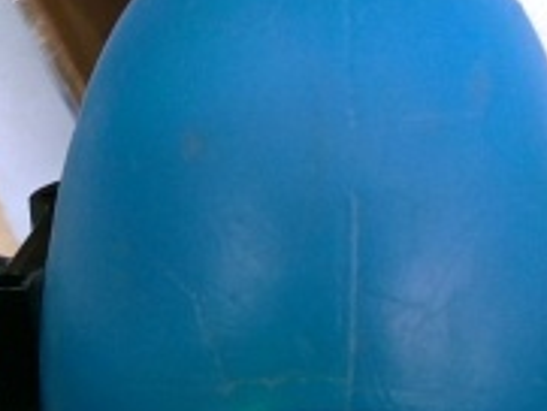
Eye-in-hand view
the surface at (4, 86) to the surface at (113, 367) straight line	32.3 cm.
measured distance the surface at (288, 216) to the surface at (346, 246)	0.6 cm.
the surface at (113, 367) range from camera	6.7 cm.
